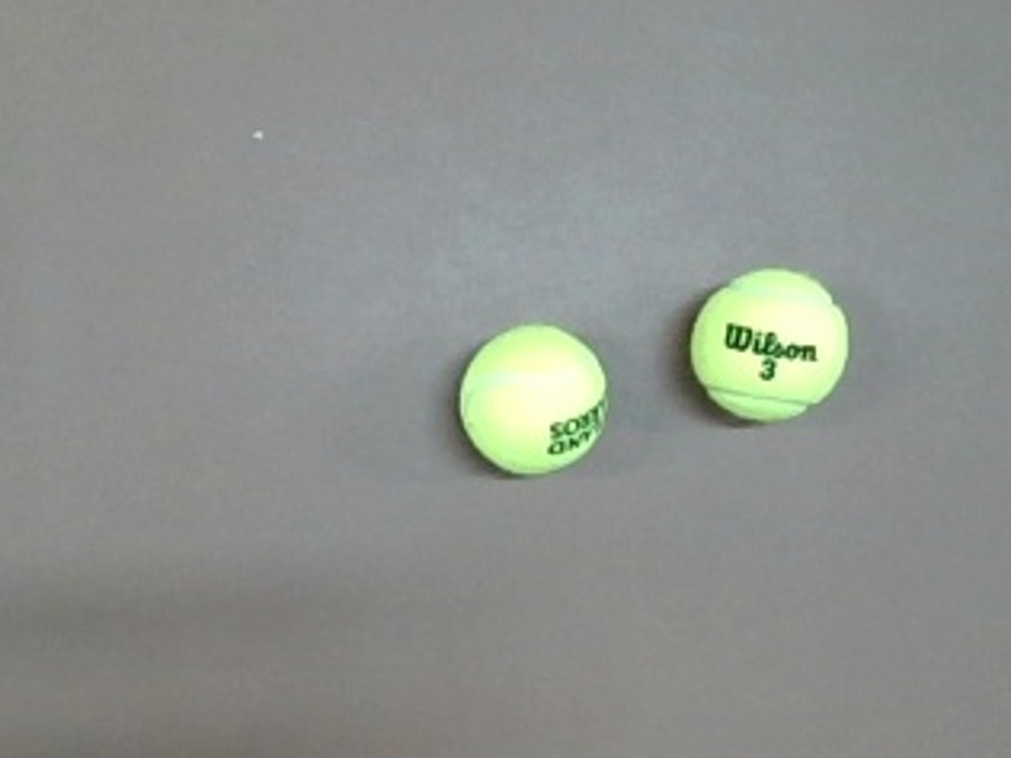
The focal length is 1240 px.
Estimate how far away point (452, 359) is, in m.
0.602
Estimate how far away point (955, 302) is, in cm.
59.9
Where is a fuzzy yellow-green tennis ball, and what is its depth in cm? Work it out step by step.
Position in the image: (532, 404)
Edge pixels: (534, 327), (534, 474)
Size in the image = 474 - 327 = 147 px
Actual size ≈ 6.6 cm
Distance = focal length * actual size / size in the image = 1240 * 6.6 / 147 = 55.7 cm
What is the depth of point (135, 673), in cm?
61.8
